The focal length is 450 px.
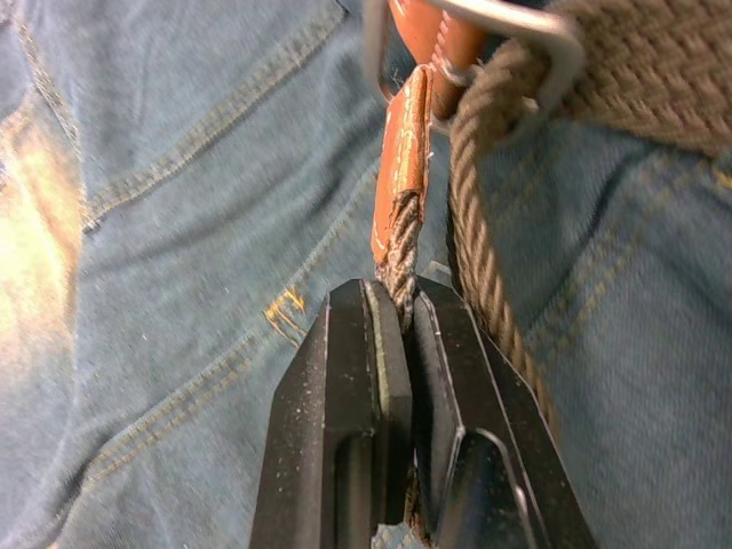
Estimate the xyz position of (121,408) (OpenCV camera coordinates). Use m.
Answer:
(-0.109, 0.061, 0.201)

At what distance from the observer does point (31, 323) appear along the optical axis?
0.257 meters

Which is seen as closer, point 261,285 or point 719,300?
point 719,300

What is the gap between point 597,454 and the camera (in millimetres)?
116

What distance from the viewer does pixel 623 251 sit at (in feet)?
0.370

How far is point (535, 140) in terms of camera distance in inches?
4.84

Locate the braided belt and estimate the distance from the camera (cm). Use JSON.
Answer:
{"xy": [397, 246], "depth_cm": 8.5}

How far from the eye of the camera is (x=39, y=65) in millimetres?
254

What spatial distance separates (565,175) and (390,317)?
0.245 ft

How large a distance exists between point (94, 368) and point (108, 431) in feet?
0.098

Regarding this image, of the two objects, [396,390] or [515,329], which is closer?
[396,390]

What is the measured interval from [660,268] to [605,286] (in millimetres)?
13

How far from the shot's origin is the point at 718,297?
3.95 inches

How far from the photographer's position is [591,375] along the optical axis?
0.116m

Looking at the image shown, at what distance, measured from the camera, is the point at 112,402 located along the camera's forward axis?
0.203 metres

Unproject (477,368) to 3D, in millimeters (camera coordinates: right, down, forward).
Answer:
(16, 14, 65)

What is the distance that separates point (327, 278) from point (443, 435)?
9.9cm

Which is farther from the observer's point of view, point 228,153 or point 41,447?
point 41,447
